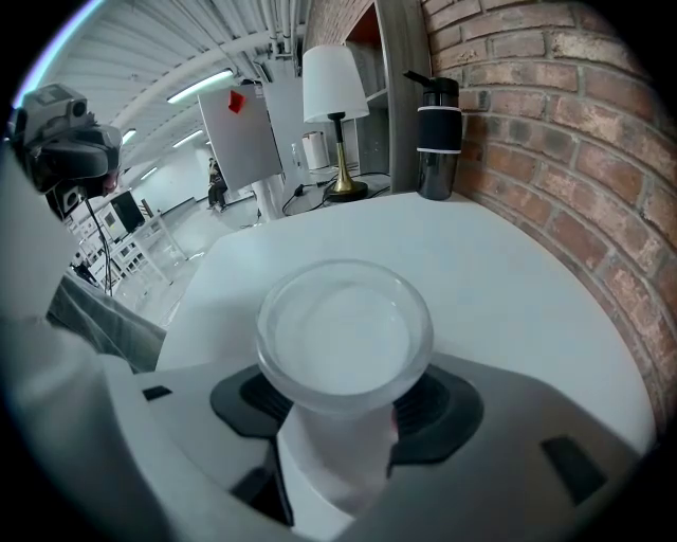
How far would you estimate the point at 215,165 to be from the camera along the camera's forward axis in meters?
2.574

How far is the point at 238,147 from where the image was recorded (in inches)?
36.36

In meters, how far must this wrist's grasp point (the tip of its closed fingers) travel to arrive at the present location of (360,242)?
0.155

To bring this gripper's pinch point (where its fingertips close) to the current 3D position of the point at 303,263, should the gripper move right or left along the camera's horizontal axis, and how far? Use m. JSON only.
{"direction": "left", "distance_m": 0.046}

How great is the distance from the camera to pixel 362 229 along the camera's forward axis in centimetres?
25.2

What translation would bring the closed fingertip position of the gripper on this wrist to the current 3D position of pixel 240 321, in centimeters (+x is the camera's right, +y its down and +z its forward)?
(-10.5, 0.2, 4.8)

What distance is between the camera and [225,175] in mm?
962

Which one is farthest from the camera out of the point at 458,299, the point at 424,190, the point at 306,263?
the point at 424,190

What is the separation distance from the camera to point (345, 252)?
21.5cm

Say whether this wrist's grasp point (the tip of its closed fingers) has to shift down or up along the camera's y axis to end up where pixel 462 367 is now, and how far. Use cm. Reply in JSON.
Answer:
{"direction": "down", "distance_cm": 2.0}

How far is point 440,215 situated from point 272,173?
58.32 inches

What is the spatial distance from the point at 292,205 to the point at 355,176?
0.307 m

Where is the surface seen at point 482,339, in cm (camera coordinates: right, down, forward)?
(12.2, 5.9, 10.6)

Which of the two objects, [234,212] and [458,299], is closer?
[458,299]

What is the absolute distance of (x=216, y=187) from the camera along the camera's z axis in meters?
2.664

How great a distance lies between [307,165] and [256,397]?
1.148 m

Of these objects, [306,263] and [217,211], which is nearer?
[306,263]

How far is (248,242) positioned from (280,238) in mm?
73

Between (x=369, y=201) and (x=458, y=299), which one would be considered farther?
(x=369, y=201)

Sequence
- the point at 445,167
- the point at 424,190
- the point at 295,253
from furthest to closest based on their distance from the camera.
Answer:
the point at 424,190
the point at 445,167
the point at 295,253

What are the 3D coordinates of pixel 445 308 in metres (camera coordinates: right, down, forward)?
(0.098, 0.035, 0.135)

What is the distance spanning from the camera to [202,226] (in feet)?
8.554

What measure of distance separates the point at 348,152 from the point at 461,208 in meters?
0.987

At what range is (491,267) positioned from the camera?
15.8 cm

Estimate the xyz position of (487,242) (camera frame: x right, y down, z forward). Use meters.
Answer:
(0.219, -0.043, 0.191)

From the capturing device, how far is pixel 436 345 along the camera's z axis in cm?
11.3

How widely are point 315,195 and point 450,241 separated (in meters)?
0.414
